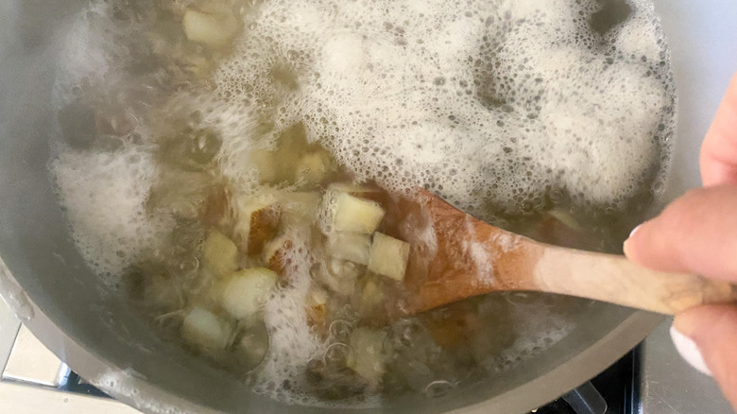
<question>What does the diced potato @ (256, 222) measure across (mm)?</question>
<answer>The breadth of the diced potato @ (256, 222) is about 13 mm.</answer>
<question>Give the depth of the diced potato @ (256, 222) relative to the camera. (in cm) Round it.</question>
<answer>The distance between the lens and the diced potato @ (256, 222) is 22 cm.</answer>
